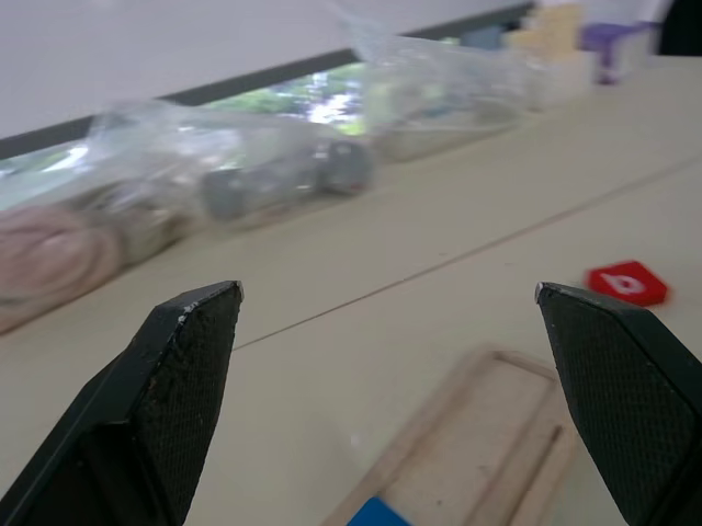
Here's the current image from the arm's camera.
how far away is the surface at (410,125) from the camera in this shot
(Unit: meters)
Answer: 0.411m
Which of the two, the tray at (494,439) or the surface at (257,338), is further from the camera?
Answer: The surface at (257,338)
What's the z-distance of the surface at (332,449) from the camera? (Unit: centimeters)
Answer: 17.1cm
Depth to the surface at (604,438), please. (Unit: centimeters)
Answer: 7.7cm
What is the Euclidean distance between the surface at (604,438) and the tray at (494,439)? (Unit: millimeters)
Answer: 92mm
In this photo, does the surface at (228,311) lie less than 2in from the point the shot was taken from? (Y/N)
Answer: N
